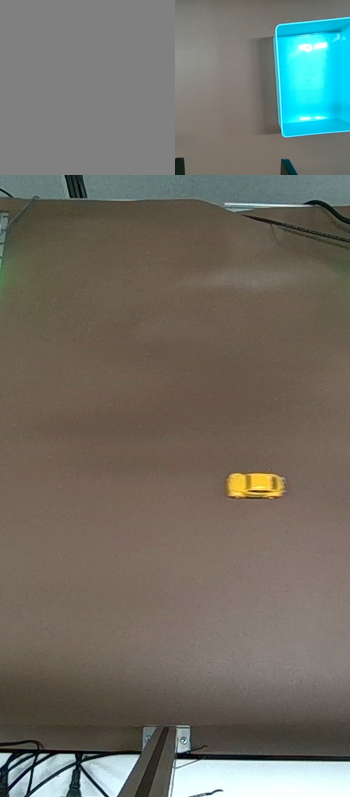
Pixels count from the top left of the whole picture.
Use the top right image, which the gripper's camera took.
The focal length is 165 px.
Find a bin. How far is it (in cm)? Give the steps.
Location: (278, 85)
Edge pixels: (318, 20), (326, 133)
Span in pixels = sqrt((326 - 318)^2 + (133 - 20)^2) = 113 px
Real span: about 32.4 cm
Distance from the camera = focal length * real span / span in pixels = 165 * 32.4 / 113 = 47.3 cm
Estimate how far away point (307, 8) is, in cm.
52.1
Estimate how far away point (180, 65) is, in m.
0.56
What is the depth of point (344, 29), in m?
0.51
